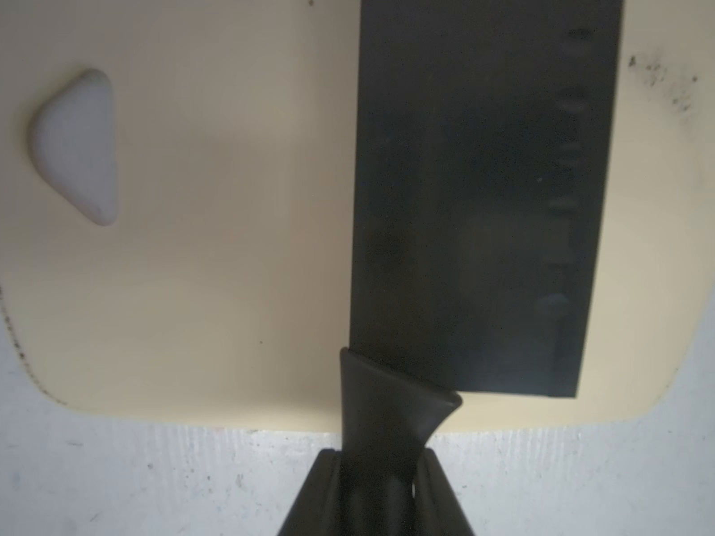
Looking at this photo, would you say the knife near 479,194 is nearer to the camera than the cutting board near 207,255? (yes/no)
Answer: Yes
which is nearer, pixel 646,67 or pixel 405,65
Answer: Pixel 405,65
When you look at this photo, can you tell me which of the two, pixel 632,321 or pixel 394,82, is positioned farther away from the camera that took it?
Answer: Pixel 632,321
